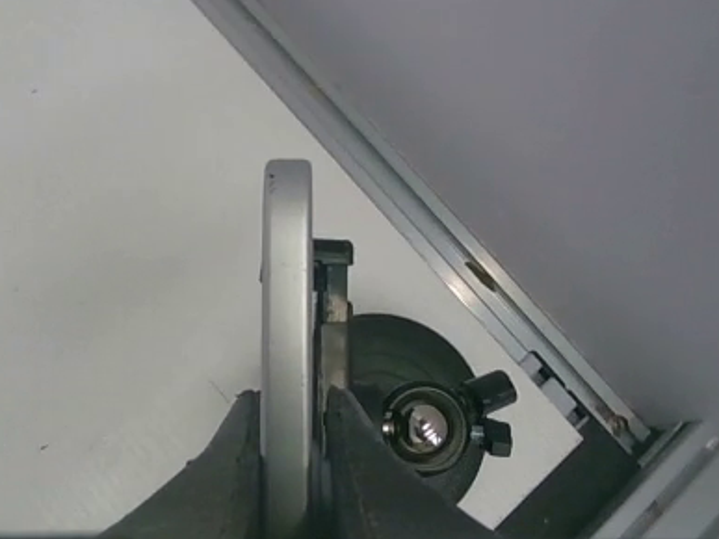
* **point column 17, row 525 range from camera:** 32.7 centimetres.
* **depth reading for point column 322, row 155:** 41.5 centimetres.
* **point column 279, row 10-point column 357, row 512 closer to camera:** Point column 357, row 512.
* **point column 17, row 525 / point column 708, row 309 distance:** 34.2 centimetres.
* **point column 567, row 244 distance from lens:** 39.6 centimetres.
* **farther of point column 463, row 534 and point column 708, row 309:** Point column 708, row 309.
* **range point column 463, row 534 to point column 322, row 155:** 35.3 centimetres.
